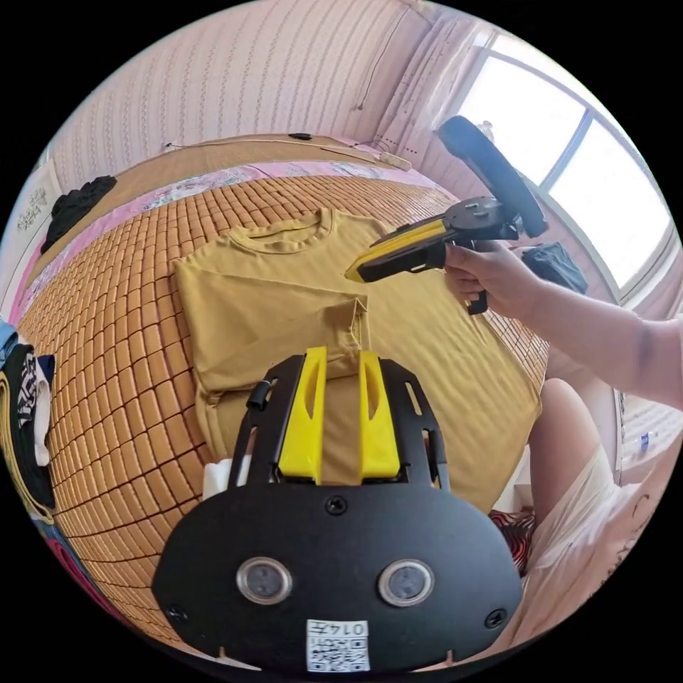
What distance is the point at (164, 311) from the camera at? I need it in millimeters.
194 millimeters
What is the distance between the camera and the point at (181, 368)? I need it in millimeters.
175 millimeters
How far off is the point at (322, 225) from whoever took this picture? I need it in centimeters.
33.6 centimeters
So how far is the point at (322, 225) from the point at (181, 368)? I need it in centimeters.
33.1 centimeters
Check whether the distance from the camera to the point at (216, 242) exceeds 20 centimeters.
Yep
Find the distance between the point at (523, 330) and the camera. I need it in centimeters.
39.1 centimeters
